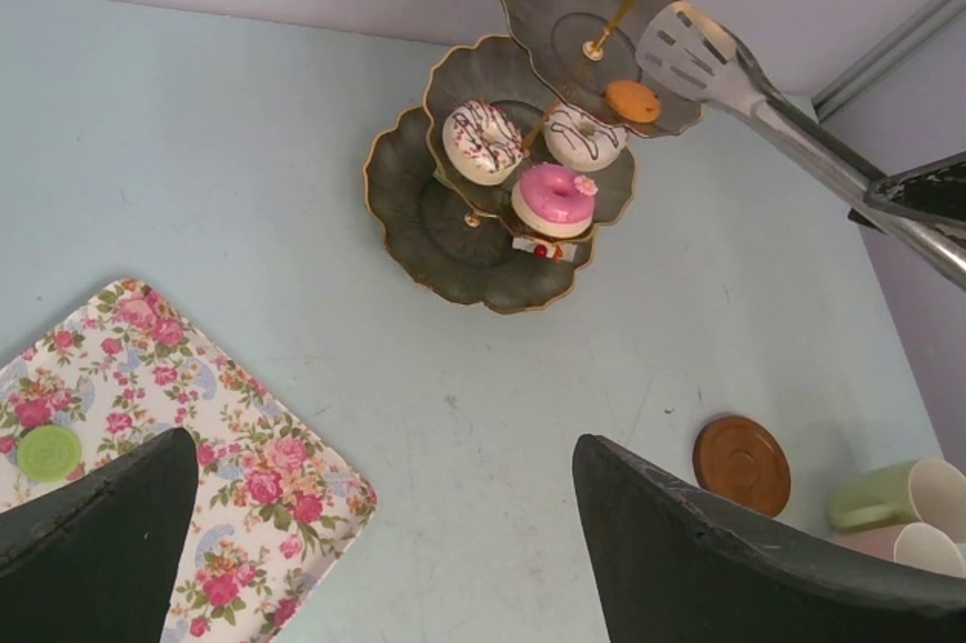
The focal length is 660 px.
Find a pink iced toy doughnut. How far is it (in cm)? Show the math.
Position in the image: (554, 193)
Opposite edges: (515, 184), (591, 216)
Apparent span = √((591 - 515)² + (216 - 184)²) = 82 px
Physical span ≈ 6.7 cm
Distance = focal length · physical span / apparent span = 660 · 6.7 / 82 = 53.9 cm
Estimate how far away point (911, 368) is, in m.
0.838
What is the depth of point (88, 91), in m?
0.629
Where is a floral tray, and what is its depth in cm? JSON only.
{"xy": [123, 376], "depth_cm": 54.5}
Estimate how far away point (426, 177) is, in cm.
67.3
